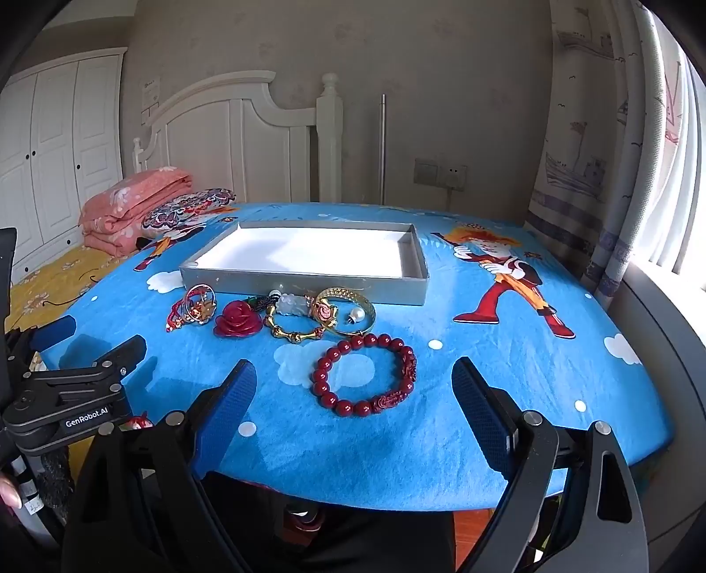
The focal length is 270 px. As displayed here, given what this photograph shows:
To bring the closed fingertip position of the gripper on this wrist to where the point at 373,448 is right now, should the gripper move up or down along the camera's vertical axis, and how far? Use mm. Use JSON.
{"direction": "down", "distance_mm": 61}

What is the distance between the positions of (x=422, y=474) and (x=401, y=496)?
2.0 cm

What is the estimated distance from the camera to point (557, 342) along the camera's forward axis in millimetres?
221

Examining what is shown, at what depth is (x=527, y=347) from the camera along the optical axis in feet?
0.721

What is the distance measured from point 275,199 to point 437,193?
63.0cm

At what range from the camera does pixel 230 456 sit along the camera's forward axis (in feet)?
0.448

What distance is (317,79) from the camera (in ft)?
2.536

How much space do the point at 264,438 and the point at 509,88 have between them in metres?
1.013

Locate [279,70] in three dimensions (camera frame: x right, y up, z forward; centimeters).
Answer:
(-30.0, 87.7, 78.3)

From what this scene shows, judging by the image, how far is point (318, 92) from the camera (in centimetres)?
79.9

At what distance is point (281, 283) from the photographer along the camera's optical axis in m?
0.278

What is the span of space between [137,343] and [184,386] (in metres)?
0.058

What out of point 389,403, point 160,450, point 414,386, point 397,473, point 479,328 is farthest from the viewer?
point 479,328

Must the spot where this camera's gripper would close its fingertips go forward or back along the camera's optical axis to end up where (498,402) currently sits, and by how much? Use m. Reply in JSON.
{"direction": "back", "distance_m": 0.054}

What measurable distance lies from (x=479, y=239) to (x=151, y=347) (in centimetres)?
52.1

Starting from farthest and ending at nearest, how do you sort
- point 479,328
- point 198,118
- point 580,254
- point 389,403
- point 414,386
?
point 198,118, point 580,254, point 479,328, point 414,386, point 389,403

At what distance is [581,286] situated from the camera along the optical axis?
320mm

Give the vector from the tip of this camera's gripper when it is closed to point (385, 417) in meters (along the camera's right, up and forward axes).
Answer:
(0.020, -0.048, 0.040)

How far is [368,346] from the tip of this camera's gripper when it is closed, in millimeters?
98

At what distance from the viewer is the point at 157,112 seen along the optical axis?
0.986m

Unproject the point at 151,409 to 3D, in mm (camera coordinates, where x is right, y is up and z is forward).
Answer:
(-160, -93, 155)

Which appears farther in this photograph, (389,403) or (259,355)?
(259,355)

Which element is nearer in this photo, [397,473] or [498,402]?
[498,402]

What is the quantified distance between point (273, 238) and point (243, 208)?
239 mm

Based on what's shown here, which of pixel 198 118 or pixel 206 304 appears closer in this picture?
pixel 206 304

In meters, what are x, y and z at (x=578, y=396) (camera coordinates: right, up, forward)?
(0.192, -0.091, 0.162)

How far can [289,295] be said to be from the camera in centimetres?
26.1
